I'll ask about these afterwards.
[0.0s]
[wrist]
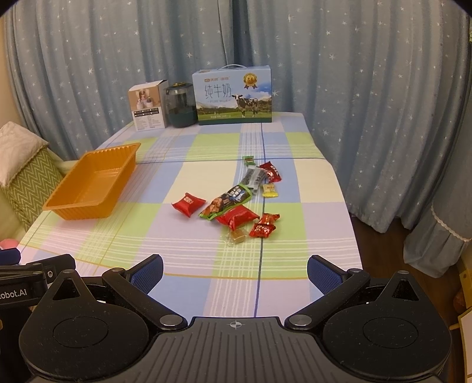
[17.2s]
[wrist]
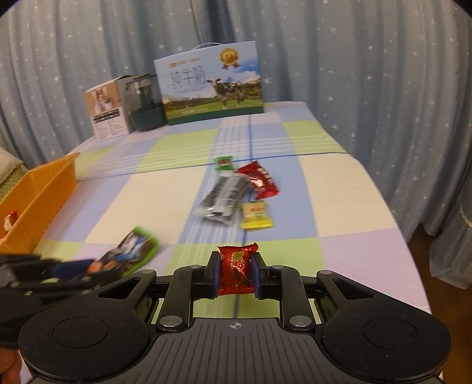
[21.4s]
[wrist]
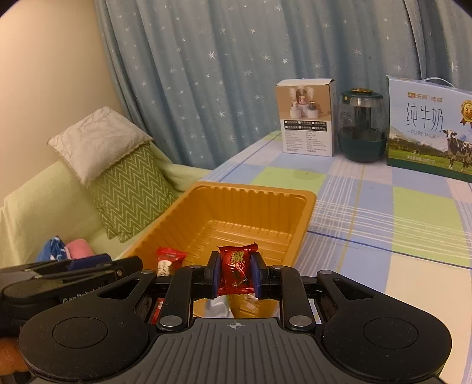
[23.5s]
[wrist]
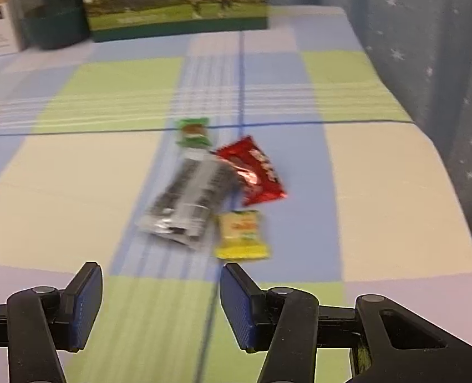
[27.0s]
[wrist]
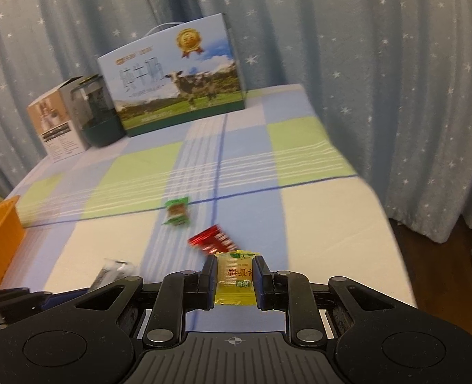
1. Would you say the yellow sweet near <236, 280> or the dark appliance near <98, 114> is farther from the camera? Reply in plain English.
Measured from the camera, the farther of the yellow sweet near <236, 280> and the dark appliance near <98, 114> is the dark appliance.
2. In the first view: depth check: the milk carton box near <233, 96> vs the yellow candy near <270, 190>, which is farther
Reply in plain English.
In terms of distance to the camera, between the milk carton box near <233, 96> and the yellow candy near <270, 190> the larger belongs to the milk carton box.
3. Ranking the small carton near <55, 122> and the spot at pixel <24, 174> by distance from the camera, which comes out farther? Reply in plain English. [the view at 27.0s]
Depth comparison of the small carton near <55, 122> and the spot at pixel <24, 174>: the farther is the spot at pixel <24, 174>.
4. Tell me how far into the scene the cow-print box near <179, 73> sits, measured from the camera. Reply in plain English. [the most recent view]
The cow-print box near <179, 73> has a depth from the camera of 449 millimeters.
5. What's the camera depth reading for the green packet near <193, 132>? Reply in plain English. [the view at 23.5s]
In camera coordinates, the green packet near <193, 132> has a depth of 354 millimeters.
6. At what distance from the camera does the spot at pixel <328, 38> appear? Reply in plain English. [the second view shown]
The spot at pixel <328, 38> lies at roughly 531 millimeters from the camera.
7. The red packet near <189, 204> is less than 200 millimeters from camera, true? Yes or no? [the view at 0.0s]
no
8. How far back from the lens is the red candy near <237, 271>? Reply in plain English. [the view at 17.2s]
The camera depth at the red candy near <237, 271> is 129 millimeters.
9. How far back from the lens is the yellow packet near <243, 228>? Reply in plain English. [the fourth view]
The estimated depth of the yellow packet near <243, 228> from the camera is 264 millimeters.
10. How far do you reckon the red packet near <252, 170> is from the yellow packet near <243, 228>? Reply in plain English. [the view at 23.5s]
The vector from the red packet near <252, 170> to the yellow packet near <243, 228> has a length of 48 millimeters.
